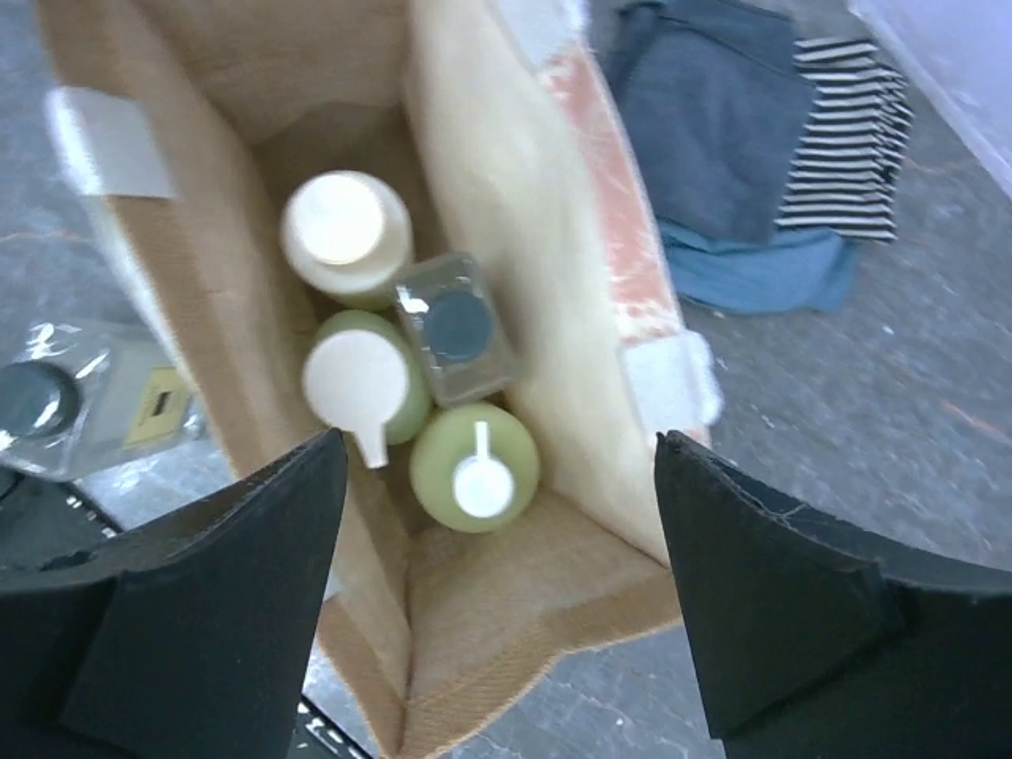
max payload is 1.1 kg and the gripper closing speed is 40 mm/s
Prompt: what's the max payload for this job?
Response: the max payload is 1.1 kg.

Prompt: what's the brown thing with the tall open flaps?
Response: it's an open cardboard box with a few containers inside.

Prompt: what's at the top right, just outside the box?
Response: some folded fabric

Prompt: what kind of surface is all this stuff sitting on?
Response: a mottled grey surface

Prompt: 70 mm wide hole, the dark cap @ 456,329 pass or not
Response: yes

